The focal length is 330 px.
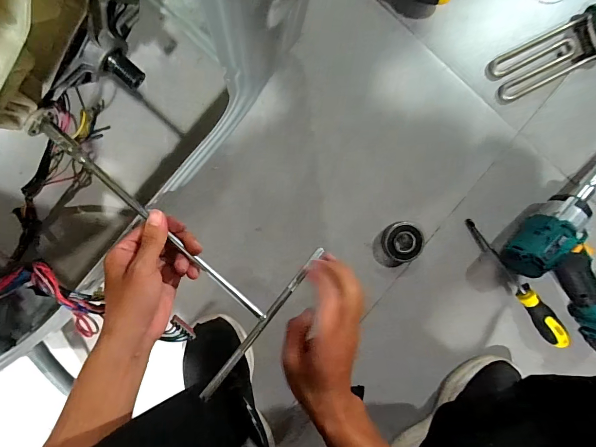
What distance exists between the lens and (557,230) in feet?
1.566

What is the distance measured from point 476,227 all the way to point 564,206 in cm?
11.0

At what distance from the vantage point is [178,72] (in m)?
0.461

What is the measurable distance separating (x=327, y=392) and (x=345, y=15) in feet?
1.555

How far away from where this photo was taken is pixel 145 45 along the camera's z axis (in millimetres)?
459

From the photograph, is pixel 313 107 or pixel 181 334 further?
pixel 313 107

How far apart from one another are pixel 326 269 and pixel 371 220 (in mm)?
233

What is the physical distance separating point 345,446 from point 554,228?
0.408 meters

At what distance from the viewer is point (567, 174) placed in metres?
0.533

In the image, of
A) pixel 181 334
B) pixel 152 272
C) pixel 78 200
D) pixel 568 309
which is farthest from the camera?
pixel 568 309

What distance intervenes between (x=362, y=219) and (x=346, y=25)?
10.77 inches

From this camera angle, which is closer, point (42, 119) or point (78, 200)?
point (42, 119)

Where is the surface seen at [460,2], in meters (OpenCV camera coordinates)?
(0.232, -0.318, 0.505)

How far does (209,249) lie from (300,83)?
0.907 feet

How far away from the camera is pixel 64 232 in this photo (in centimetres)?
45.8

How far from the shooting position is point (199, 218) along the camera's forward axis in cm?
49.8

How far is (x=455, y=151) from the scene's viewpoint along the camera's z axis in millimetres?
513

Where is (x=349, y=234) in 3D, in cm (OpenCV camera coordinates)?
(7.6, 1.7, 51.9)

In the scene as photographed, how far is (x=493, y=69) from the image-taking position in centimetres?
50.8

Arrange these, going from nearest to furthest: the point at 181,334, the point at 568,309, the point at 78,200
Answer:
the point at 181,334, the point at 78,200, the point at 568,309

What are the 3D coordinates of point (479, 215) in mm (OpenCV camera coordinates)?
(274, -11, 527)

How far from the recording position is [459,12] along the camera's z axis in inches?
19.91

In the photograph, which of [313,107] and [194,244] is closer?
[194,244]
